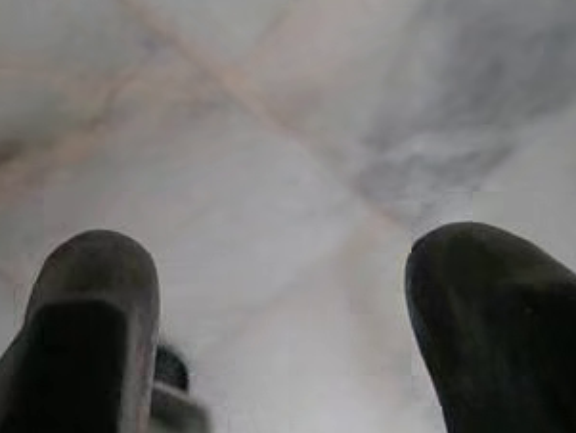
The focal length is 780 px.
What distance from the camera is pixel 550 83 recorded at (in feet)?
2.204

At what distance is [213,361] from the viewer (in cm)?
63.3

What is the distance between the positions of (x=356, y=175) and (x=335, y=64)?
9.3cm

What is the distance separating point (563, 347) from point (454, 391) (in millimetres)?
19

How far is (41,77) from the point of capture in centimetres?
61.2

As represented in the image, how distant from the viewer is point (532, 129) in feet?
2.197

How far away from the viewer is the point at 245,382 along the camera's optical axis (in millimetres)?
637

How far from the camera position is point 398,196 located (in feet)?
2.151

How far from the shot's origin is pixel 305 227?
25.39 inches

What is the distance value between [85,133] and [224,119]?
4.53 inches

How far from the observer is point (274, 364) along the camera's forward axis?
640mm

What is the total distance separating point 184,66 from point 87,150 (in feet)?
0.347

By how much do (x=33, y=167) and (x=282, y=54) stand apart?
0.736 ft

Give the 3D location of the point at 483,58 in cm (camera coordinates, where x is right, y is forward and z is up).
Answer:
(15.6, 66.5, 12.9)

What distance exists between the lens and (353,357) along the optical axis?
649 mm

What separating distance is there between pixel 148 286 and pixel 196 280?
1.777ft

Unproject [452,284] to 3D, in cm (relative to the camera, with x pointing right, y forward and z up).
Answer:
(1.8, 9.3, -0.8)

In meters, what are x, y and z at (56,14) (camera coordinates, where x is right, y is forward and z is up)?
(-0.189, 0.612, 0.165)
